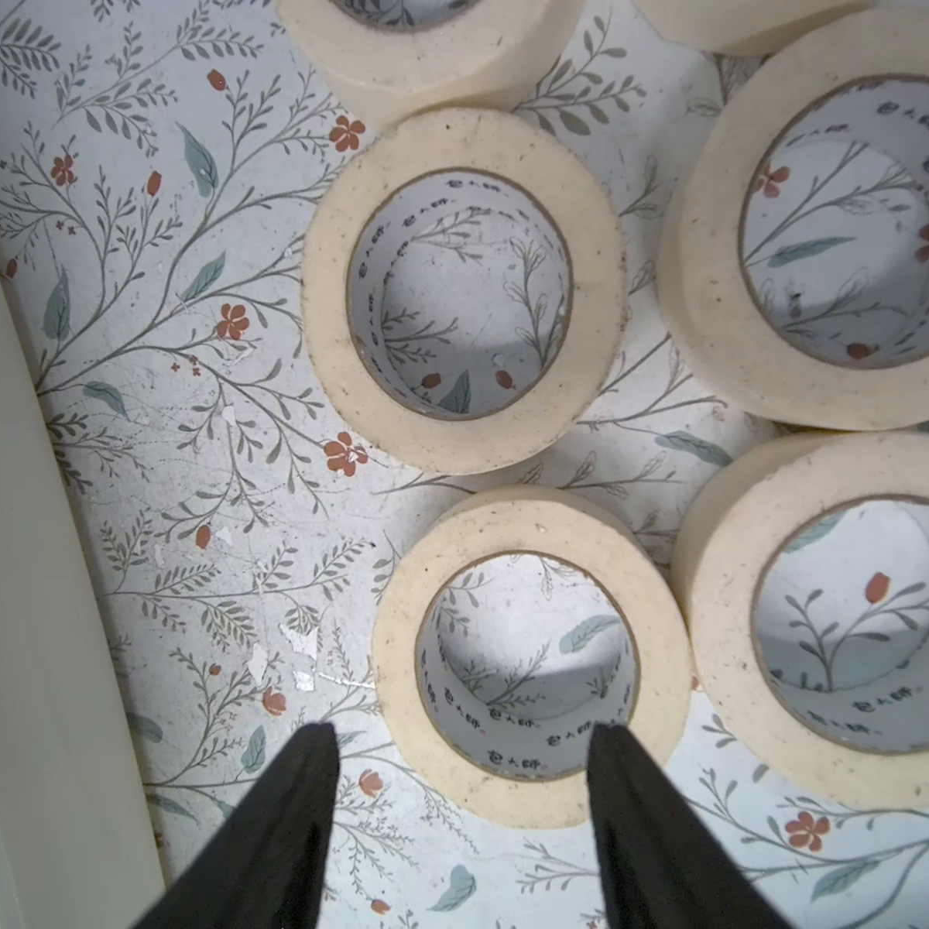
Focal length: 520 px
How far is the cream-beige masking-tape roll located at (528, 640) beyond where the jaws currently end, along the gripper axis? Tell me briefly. 10.8cm more.
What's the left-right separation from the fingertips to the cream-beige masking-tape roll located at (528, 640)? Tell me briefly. Looks like 2.5cm to the right.
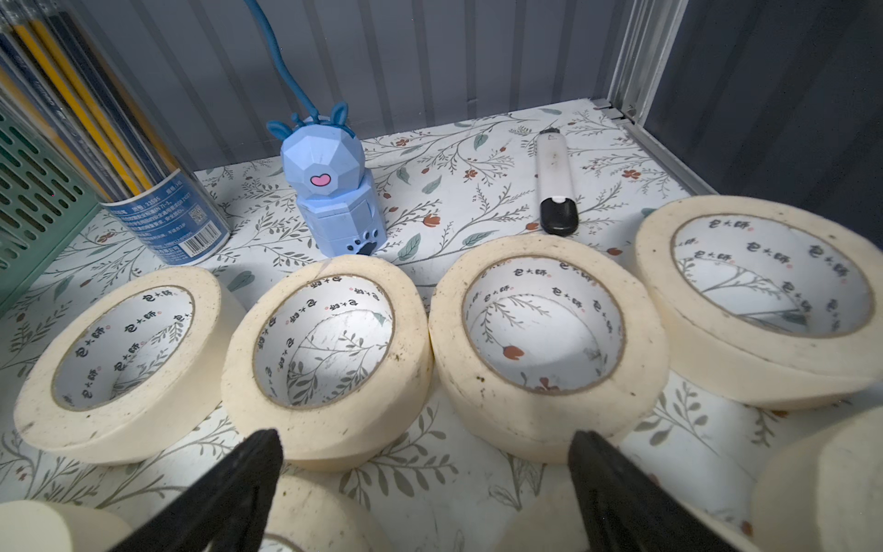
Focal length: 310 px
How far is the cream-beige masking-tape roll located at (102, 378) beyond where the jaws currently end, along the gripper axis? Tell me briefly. 9.5cm more.
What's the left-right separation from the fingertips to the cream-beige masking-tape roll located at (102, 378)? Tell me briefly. Looks like 22.5cm to the left.
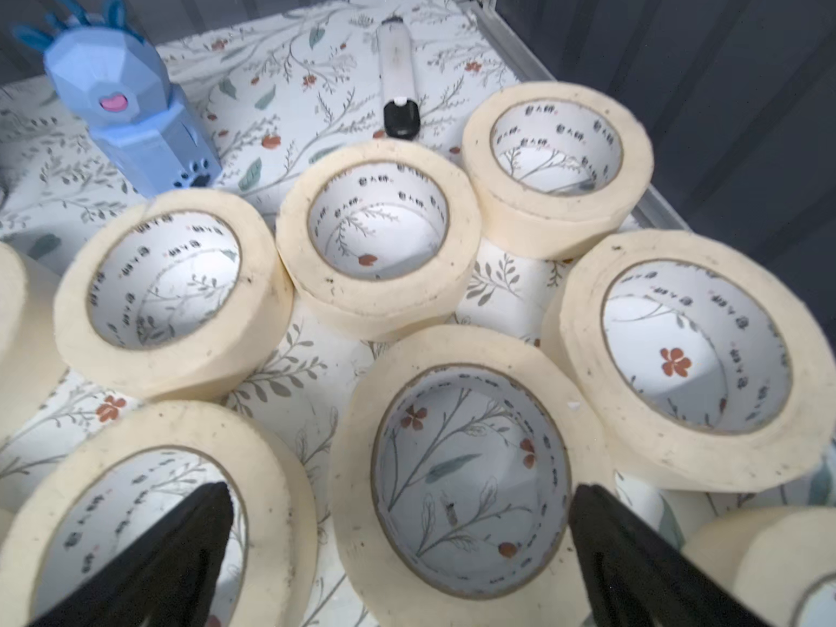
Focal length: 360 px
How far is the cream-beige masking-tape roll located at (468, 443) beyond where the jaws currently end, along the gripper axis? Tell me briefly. 7.3cm more.
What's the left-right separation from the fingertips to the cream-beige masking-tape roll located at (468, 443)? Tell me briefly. Looks like 3.2cm to the right.
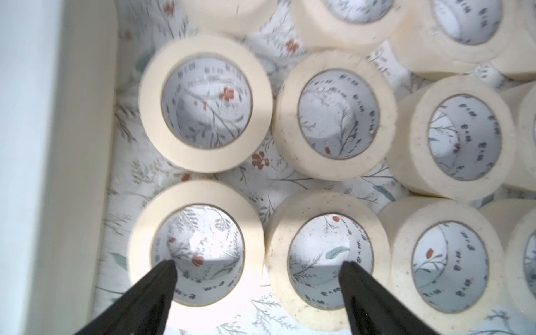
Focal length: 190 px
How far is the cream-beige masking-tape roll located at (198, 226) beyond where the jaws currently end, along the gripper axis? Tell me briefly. 8.7cm more.
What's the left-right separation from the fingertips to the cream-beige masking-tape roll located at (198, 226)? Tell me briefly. Looks like 6.6cm to the left.
